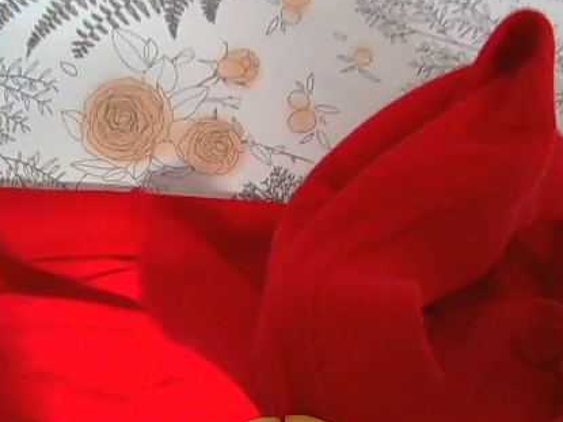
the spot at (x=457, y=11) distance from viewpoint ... 259 mm
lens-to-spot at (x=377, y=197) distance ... 158 mm
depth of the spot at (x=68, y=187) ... 235 mm
